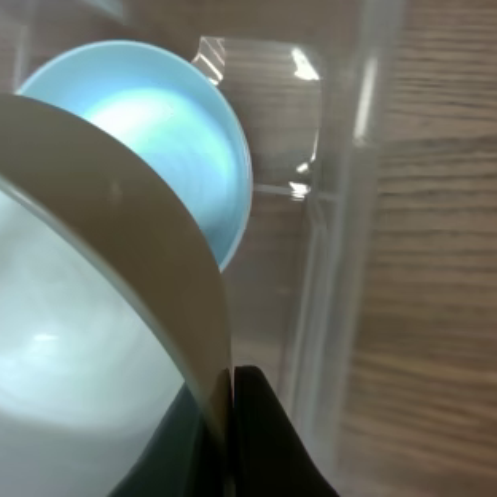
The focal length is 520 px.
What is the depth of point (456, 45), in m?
0.253
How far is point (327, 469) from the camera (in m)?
0.272
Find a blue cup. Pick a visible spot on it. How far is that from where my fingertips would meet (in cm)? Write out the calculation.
Where the fingertips would meet: at (218, 397), depth ≈ 9.5 cm
Blue cup: at (120, 83), depth ≈ 24.5 cm
Ahead = object depth - fingertip depth = 24.5 - 9.5 = 15.0 cm
Right of the fingertips ≈ -4.7 cm
Down from the fingertips ≈ -9.4 cm
Straight-line distance = √(ahead² + right² + down²) = √(15.0² + (-4.7)² + (-9.4)²) = 18.3 cm
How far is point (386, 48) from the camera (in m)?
0.259
